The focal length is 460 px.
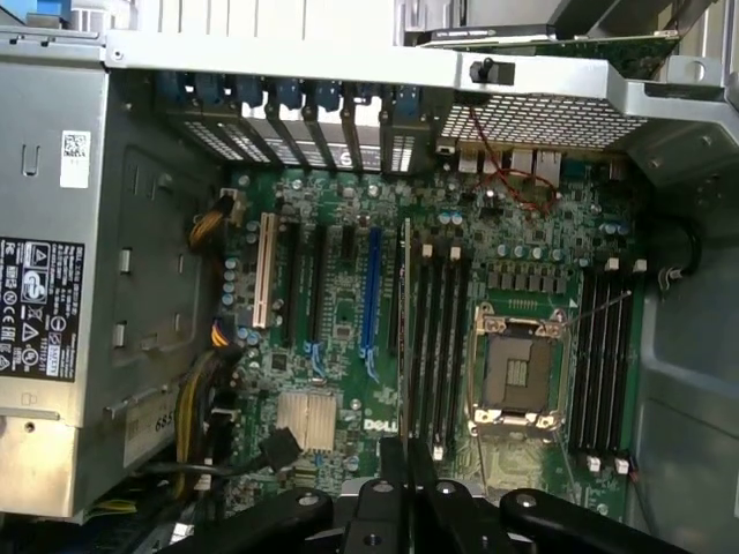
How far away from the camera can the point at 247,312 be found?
0.350 m

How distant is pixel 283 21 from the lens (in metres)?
0.369

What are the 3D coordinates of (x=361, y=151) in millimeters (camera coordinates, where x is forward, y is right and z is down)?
(298, -4, -86)

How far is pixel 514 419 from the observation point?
345mm

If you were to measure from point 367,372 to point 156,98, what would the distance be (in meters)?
0.231

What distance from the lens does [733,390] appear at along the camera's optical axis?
25.2 centimetres

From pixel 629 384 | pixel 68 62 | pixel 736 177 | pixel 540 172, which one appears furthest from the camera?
pixel 629 384

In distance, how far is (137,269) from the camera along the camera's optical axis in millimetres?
245

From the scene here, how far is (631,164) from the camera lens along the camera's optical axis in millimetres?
322

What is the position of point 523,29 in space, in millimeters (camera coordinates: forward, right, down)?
(283, 97, -159)

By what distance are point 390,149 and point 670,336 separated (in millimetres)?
236

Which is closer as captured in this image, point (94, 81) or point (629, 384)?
point (94, 81)

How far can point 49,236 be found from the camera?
0.680ft

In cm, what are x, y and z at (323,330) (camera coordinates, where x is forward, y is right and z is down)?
(35.3, -3.5, 3.7)

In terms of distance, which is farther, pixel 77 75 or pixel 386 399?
pixel 386 399

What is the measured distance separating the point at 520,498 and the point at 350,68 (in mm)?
177

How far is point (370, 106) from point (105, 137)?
5.11 inches

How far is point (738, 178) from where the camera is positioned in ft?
0.807

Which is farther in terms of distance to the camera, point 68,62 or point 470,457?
point 470,457

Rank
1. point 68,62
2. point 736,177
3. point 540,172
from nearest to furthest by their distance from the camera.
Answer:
point 68,62 → point 736,177 → point 540,172

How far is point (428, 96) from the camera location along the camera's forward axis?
231mm

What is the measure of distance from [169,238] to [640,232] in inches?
13.27
